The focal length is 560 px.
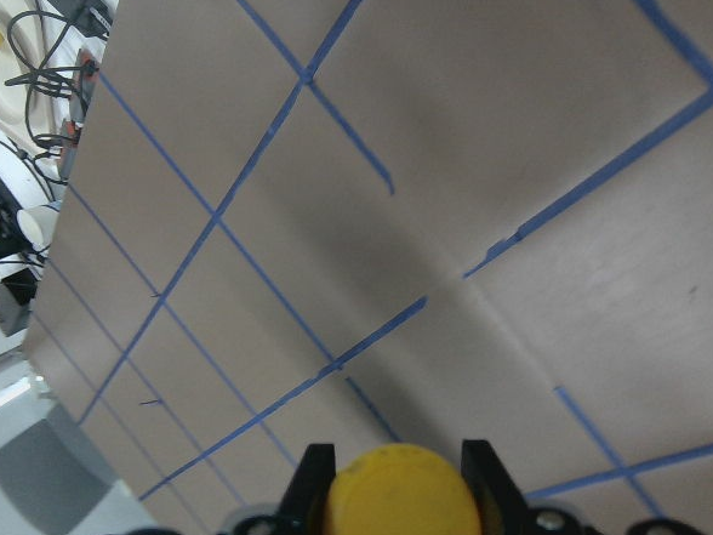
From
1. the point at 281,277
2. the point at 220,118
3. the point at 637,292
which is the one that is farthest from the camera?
the point at 281,277

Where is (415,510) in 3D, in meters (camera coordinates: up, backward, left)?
(-0.056, -0.129, -0.014)

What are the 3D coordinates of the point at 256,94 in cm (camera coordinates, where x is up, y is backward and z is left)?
(17.9, -58.0, 10.3)

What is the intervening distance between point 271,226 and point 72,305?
2.095 ft

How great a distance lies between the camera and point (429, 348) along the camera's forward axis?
59.8cm

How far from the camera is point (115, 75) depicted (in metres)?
0.697

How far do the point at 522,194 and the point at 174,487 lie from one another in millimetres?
1049

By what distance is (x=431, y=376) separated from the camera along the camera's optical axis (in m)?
0.617

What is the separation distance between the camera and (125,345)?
3.376 feet

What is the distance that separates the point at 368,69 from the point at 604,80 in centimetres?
19.7

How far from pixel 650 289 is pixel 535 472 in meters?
0.255

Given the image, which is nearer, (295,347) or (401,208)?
(401,208)

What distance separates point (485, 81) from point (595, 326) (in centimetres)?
22.5

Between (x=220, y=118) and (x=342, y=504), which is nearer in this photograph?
(x=342, y=504)

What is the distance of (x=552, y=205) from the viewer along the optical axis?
45.3cm

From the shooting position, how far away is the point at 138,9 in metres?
0.621

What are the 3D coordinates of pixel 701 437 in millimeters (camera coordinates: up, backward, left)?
(-143, -468, -290)

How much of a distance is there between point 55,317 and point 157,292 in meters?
0.428

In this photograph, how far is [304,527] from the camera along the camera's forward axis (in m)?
0.114

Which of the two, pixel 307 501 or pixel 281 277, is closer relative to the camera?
pixel 307 501

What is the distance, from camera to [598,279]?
459 mm

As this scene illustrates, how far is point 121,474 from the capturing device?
1.363 meters

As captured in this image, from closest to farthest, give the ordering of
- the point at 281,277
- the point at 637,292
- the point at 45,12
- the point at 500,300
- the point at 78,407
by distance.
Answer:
the point at 637,292 < the point at 500,300 < the point at 281,277 < the point at 45,12 < the point at 78,407
